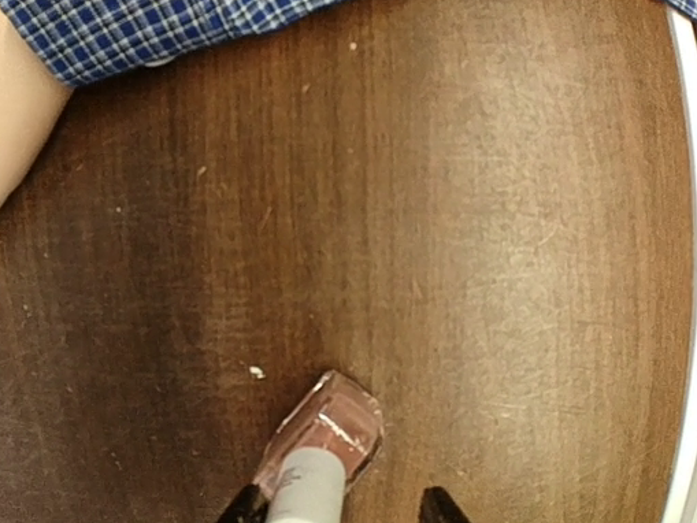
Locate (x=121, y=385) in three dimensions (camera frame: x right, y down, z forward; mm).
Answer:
(-79, 43, 144)

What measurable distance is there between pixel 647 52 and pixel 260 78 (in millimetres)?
135

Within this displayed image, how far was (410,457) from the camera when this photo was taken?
14.2 centimetres

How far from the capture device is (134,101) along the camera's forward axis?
5.39 inches

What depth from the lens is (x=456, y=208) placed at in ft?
0.447

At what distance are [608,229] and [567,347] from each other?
4.1 centimetres

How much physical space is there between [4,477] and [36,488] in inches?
0.76

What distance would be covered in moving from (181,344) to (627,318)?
15.0cm

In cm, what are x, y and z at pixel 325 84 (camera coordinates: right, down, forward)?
(-0.7, -5.5, 13.5)

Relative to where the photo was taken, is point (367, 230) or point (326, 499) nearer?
point (326, 499)

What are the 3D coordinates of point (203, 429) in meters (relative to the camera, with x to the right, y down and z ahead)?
(-0.049, 0.057, 0.144)

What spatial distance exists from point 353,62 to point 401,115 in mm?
23

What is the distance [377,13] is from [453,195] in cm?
6.3

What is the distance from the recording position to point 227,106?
0.447 feet

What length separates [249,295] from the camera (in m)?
0.140

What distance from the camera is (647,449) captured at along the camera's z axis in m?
0.140

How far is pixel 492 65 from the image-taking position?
13.3 centimetres

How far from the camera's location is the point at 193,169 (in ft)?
0.453

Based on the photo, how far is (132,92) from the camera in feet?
0.449

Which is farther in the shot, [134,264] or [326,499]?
[134,264]
